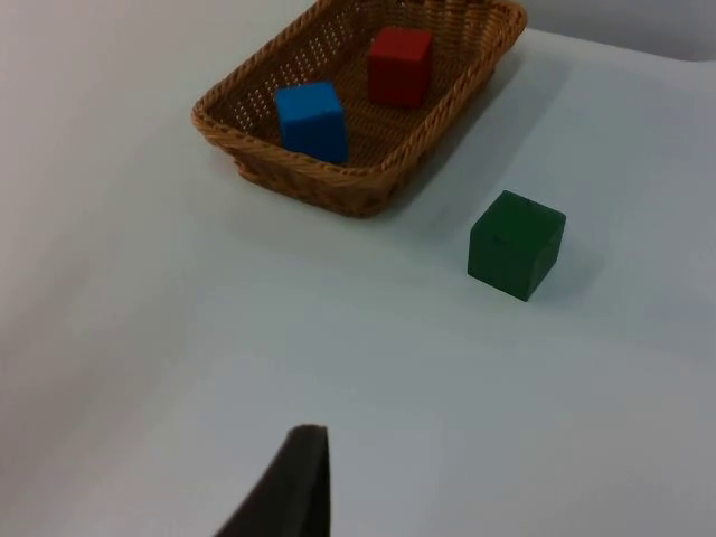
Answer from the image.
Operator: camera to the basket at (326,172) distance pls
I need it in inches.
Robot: Maybe 19.7 in.
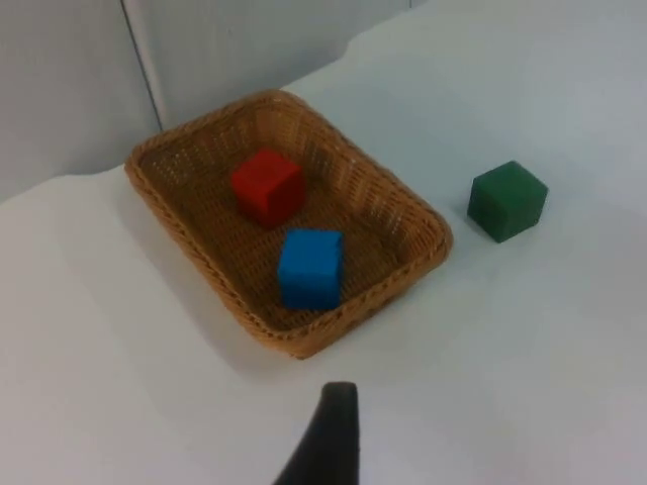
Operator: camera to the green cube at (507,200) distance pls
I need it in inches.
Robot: Maybe 22.6 in.
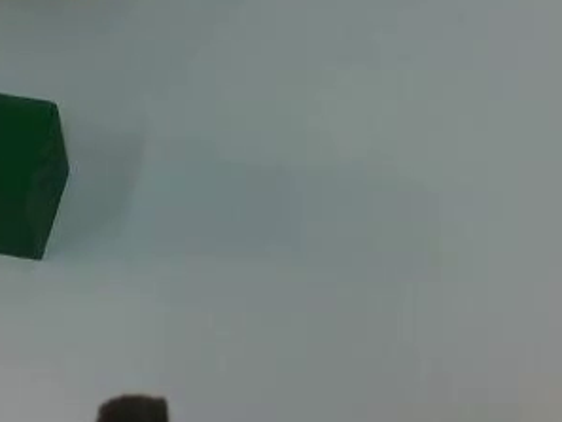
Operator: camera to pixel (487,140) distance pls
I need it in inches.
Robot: Maybe 20.6 in.
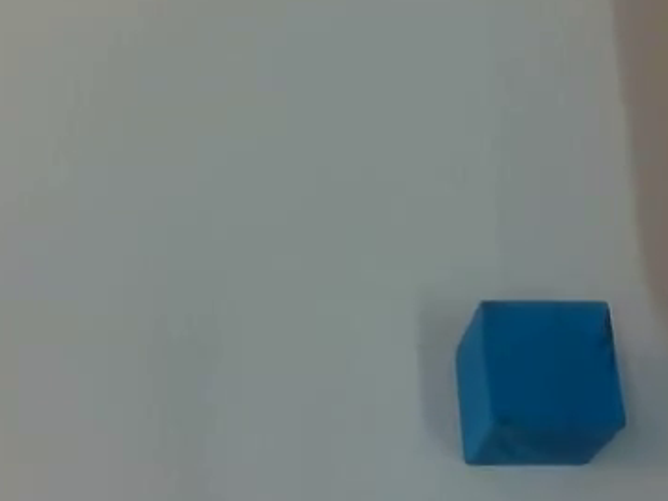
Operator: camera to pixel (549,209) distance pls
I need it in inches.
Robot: Maybe 19.9 in.
